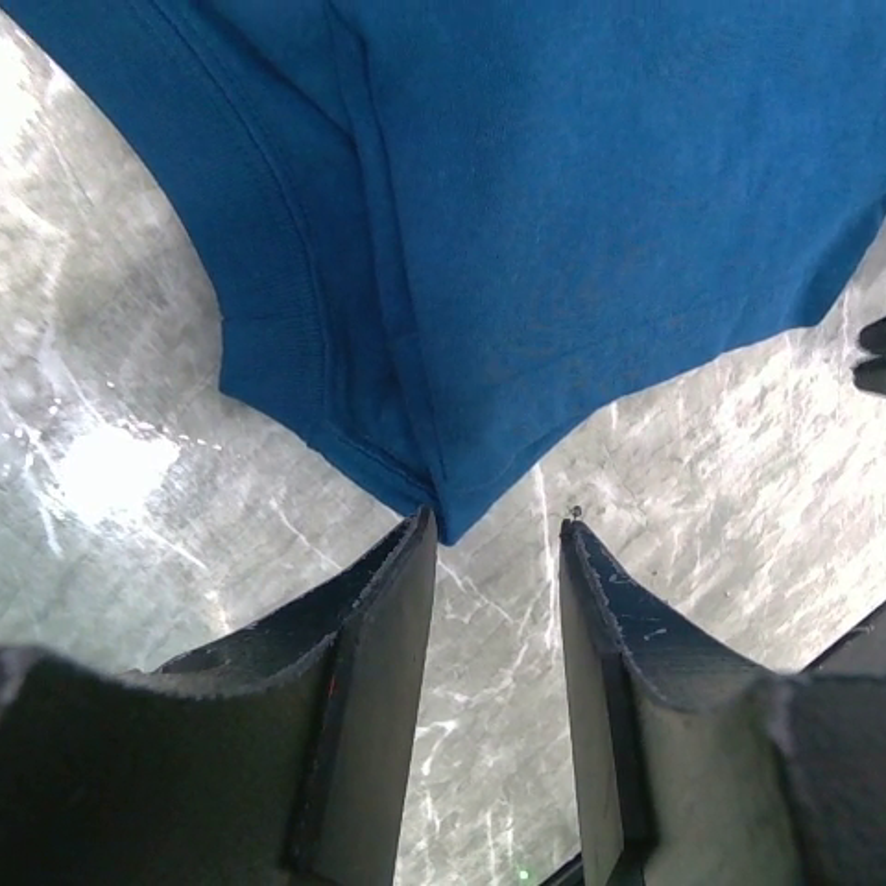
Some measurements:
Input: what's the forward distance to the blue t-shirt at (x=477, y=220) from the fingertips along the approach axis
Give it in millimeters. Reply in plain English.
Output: Along the gripper's pointing direction, the blue t-shirt at (x=477, y=220) lies ahead of the fingertips by 67 mm.
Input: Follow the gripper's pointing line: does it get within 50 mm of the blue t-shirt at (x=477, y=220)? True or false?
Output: True
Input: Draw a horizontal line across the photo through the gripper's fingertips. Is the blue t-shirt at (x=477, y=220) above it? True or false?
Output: True.
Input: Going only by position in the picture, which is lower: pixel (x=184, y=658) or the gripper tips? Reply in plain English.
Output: In the picture, pixel (x=184, y=658) appears lower than the gripper tips.
